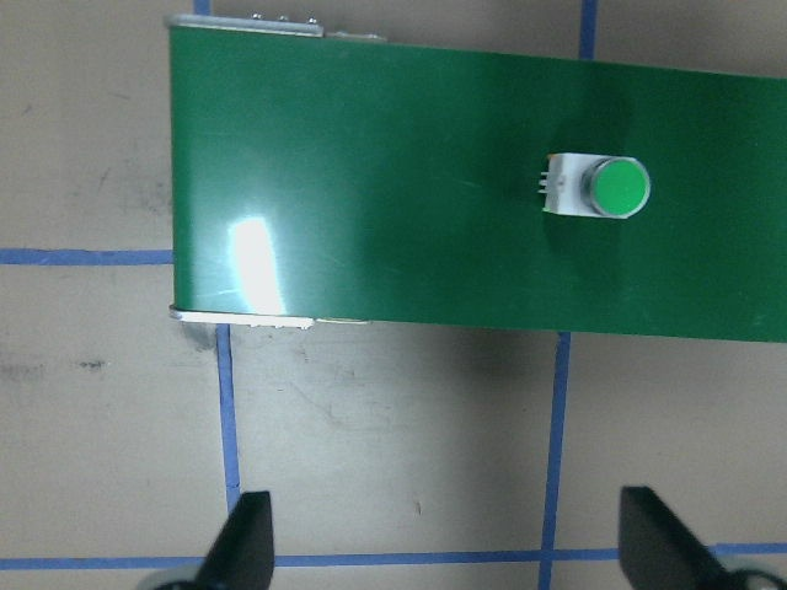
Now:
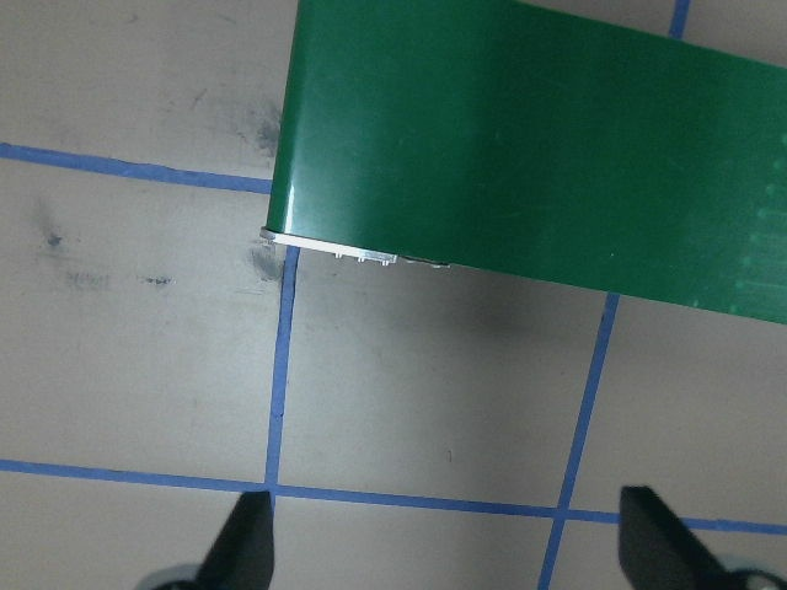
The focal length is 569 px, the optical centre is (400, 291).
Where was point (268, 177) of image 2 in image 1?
hidden
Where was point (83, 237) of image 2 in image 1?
[11, 330]
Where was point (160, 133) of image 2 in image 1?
[72, 217]
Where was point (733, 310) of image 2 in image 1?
[683, 333]
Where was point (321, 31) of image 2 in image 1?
[195, 102]
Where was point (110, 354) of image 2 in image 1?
[55, 443]
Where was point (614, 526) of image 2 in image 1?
[604, 562]
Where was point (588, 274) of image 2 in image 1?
[517, 315]
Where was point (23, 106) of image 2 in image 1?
out of view
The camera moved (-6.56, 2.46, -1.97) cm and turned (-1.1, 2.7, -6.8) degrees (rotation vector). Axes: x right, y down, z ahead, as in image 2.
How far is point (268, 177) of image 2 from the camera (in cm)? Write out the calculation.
Match in image 1: hidden, so can't triangulate
Depth by eye ~ 39.7 cm
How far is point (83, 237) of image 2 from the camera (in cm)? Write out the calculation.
Match in image 1: (11, 330)
Lens distortion: small
Corrected for the turn = (11, 330) rotated by (1.1, -2.7, 6.8) degrees = (-31, 271)
Shift in x = -31 - 83 = -114 px
Pixels from centre = -31 - 400 = -431 px
Depth = (focal length * move right - pixels from centre * move ahead) / shift = (569 * (-6.56) - (-431) * (-1.97)) / (-114) = (-3732.64 - 849.07) / (-114) = -4581.71 / (-114) = 40.2 cm
